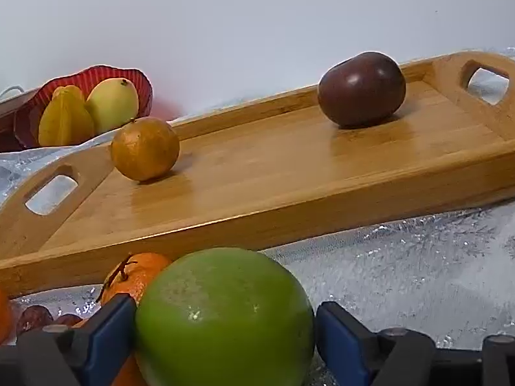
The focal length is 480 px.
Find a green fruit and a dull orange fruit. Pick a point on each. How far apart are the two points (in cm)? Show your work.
Green fruit: pixel (224, 322), depth ≈ 11.6 cm
Dull orange fruit: pixel (145, 147), depth ≈ 34.9 cm
Gap in the image plane ≈ 8.8 cm
Depth gap = 34.9 - 11.6 = 23.3 cm
Total distance = √(gap in the image plane² + depth gap²) = √(8.8² + 23.3²) = 24.9 cm
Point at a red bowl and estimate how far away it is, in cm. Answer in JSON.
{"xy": [26, 117], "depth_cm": 69.8}
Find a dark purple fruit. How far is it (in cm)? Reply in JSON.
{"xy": [364, 88], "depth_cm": 31.7}
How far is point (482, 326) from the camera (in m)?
0.14
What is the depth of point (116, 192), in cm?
37.0
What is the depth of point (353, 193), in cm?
20.4
